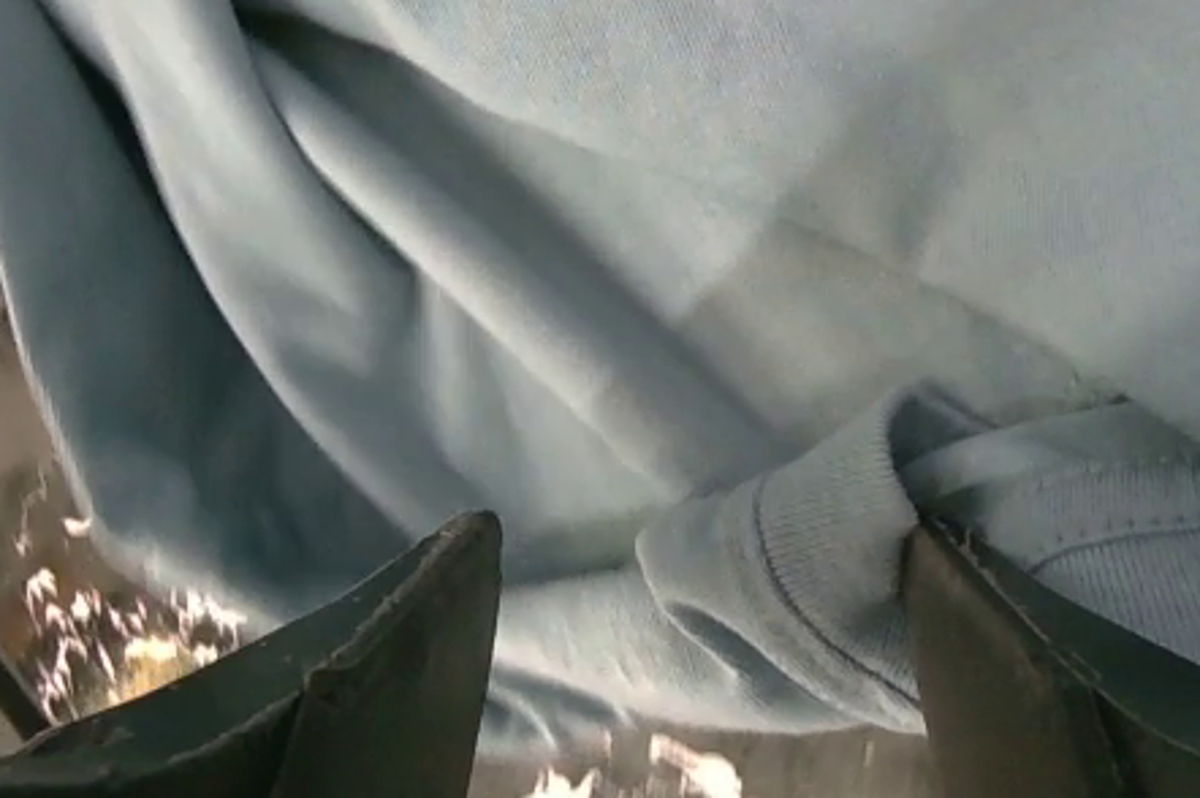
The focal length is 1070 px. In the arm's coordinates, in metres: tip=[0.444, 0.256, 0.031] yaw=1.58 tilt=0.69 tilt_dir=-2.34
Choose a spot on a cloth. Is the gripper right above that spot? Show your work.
Cloth: at (709, 156)
Going straight down, the gripper lands at: (714, 521)
Error right in the picture ≈ -0.005 m
Error up in the picture ≈ 0.051 m
Picture right, in the arm's axes = (cos(yaw), sin(yaw)) = (cos(1.58), sin(1.58)) = (-0.009, 1.000)
Picture up, in the arm's axes = (-sin(yaw), cos(yaw)) = (-1.000, -0.009)
Move = error right × picture right + error up × picture up = -0.005 × (-0.009, 1.000) + 0.051 × (-1.000, -0.009) = (-0.051, -0.005) m
Goal = tip + move = (0.444, 0.256) + (-0.051, -0.005) = (0.393, 0.251) m
Distance to move = √((-0.051)² + (-0.005)²) = 0.051 m
Lined up (within 0.02 m)? 0.051 ≥ 0.02, so no
